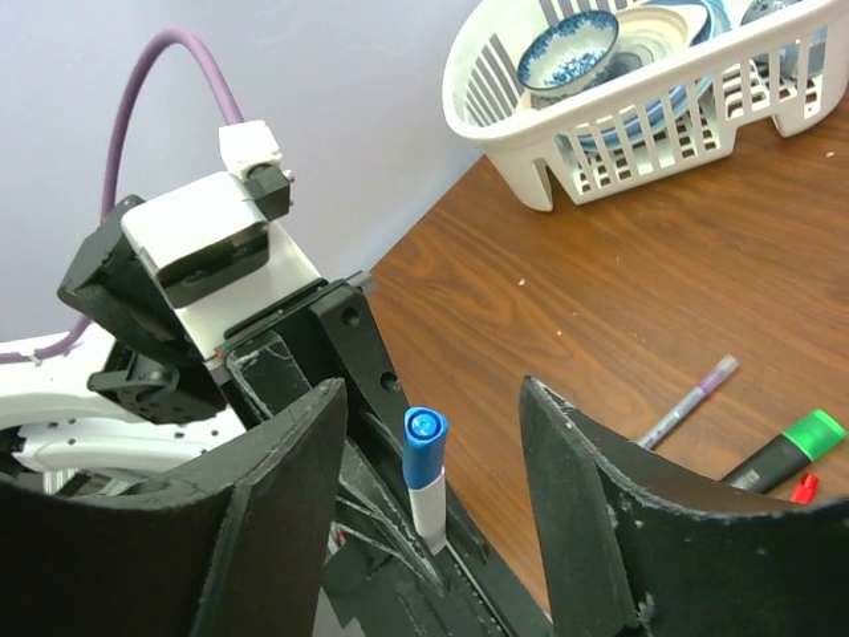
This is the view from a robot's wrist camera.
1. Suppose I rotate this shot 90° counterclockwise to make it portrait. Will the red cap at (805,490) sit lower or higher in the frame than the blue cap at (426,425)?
higher
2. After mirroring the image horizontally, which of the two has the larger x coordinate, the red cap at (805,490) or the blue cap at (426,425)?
the blue cap
